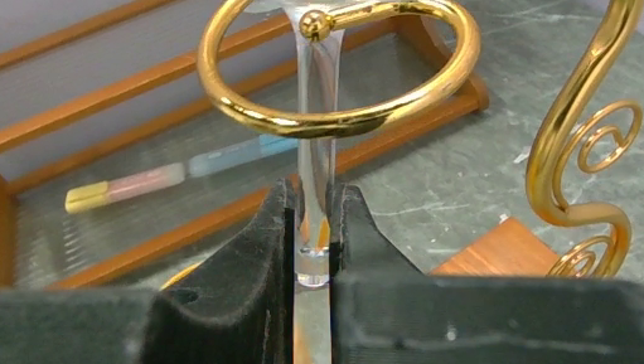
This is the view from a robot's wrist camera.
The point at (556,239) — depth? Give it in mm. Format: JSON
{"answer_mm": 429}
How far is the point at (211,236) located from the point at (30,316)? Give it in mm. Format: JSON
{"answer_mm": 487}
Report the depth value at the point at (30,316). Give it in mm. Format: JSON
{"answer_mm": 34}
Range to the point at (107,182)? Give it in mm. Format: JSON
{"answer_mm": 548}
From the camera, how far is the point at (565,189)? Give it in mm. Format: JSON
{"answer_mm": 458}
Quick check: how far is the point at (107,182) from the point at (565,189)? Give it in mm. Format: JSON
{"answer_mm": 427}
